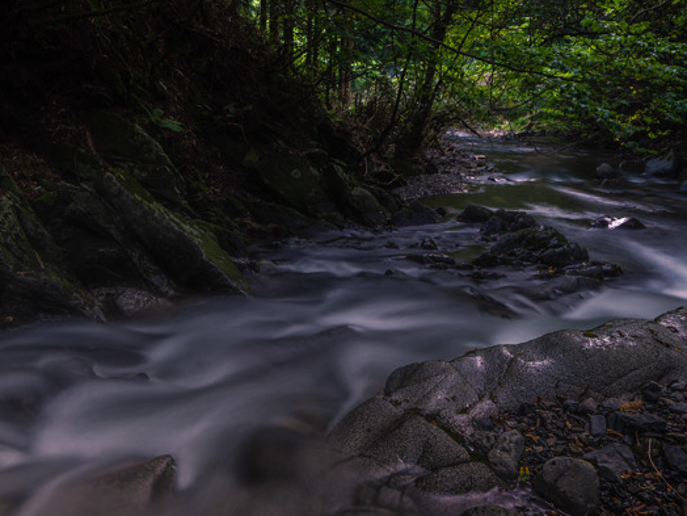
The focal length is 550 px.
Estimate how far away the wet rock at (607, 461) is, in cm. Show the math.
Edges: (583, 456), (637, 471)
Physical size ≈ 26.9 cm
Apparent size = √((637 − 583)² + (471 − 456)²) = 56 px
Distance from the camera = focal length × physical size ÷ apparent size = 550 × 26.9 ÷ 56 = 264.2 cm
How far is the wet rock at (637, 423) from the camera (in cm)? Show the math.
Edges: (610, 421), (666, 424)
Physical size ≈ 28.7 cm
Apparent size = √((666 − 610)² + (424 − 421)²) = 56 px
Distance from the camera = focal length × physical size ÷ apparent size = 550 × 28.7 ÷ 56 = 281.9 cm
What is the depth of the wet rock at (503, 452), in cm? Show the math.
Edges: (507, 431), (507, 481)
Physical size ≈ 24.9 cm
Apparent size = 481 − 431 = 50 px
Distance from the camera = focal length × physical size ÷ apparent size = 550 × 24.9 ÷ 50 = 273.9 cm
